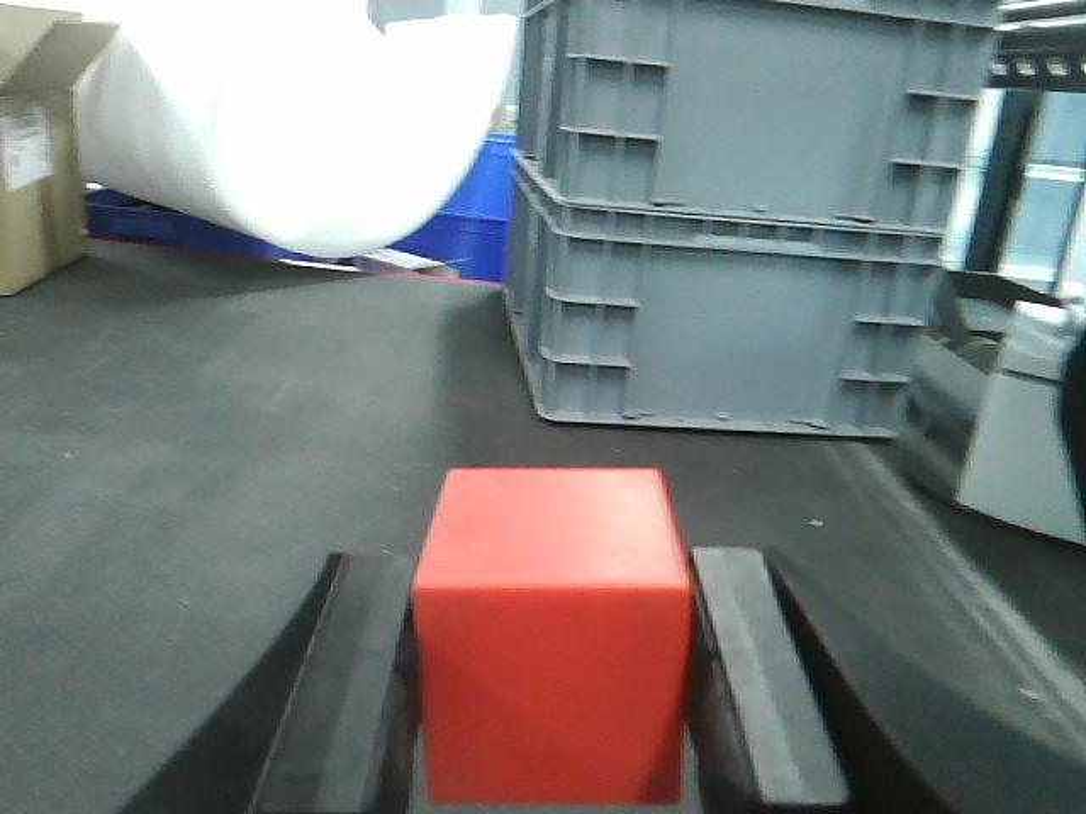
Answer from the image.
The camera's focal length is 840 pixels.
Is the grey crate more than 40 cm wide, edge to edge?
a: Yes b: No

b

When you look at this photo, can you tell me which of the two, the grey crate or the magnetic block, is positioned farther away from the camera that took it?
a: the grey crate b: the magnetic block

a

How far is the white roll from where the picture was taken?
a: 70.2 cm b: 118.0 cm c: 41.7 cm

b

Can you measure the magnetic block to the grey crate?
a: 133.5 cm b: 76.7 cm

b

